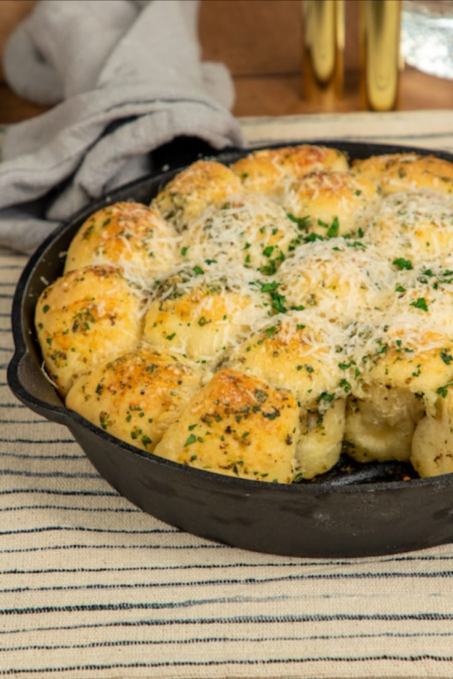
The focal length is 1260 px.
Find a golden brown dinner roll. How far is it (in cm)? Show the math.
Pixel: (236, 429)
Endpoints: (167, 429), (297, 429)
Span in pixels = 297 - 167 = 130 px
Actual span ≈ 5.8 cm
Depth = focal length * actual span / span in pixels = 1260 * 5.8 / 130 = 56.2 cm
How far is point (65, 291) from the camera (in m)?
0.639
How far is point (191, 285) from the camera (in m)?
0.629
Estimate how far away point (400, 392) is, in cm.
58.3
